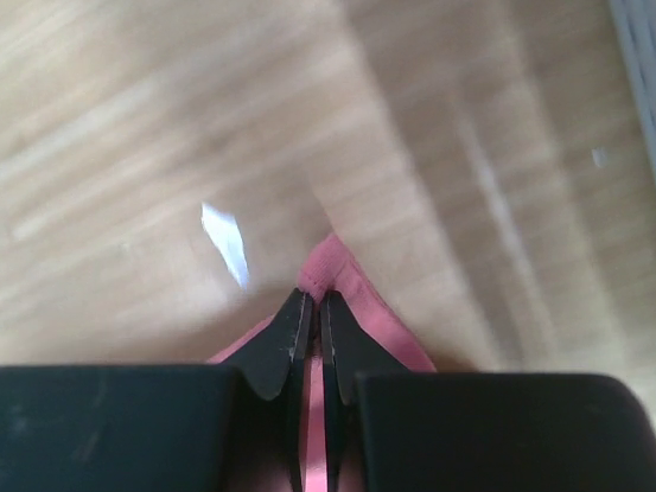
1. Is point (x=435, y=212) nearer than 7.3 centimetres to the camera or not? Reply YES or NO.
NO
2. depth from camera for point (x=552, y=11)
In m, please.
The camera is 0.126 metres from point (x=552, y=11).
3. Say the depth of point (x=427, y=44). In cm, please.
Estimated at 13.1 centimetres.
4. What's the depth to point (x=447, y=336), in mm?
165 millimetres or so.
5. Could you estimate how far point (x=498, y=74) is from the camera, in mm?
That's 133 millimetres.
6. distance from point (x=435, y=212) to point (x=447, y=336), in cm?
Roughly 4.6 centimetres.
